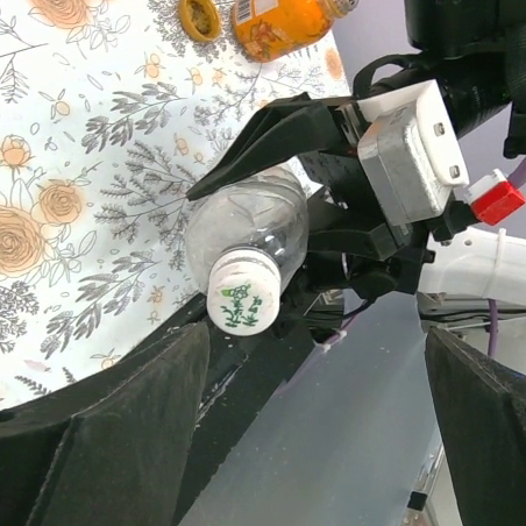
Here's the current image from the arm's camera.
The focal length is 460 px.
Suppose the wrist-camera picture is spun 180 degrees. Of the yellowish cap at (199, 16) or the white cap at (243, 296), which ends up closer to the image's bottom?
the yellowish cap
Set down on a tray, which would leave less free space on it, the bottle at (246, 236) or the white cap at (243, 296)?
the bottle
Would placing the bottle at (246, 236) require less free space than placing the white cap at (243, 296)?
no
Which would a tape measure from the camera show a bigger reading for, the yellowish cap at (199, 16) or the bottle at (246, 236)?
the yellowish cap
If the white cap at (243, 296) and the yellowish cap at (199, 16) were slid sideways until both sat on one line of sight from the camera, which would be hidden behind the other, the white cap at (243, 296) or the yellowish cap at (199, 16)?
the yellowish cap
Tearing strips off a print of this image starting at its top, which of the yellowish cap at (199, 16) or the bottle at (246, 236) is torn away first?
the yellowish cap
